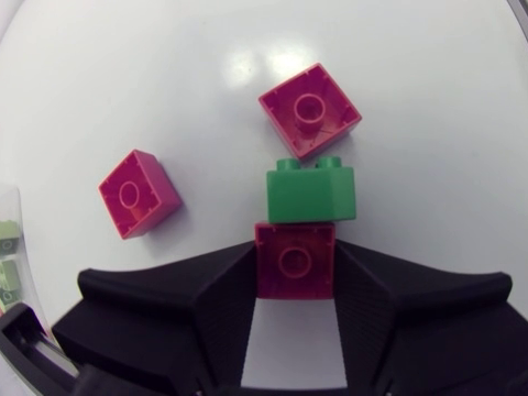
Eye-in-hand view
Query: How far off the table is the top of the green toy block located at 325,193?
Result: 3.1 centimetres
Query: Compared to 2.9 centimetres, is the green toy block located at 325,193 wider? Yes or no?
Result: no
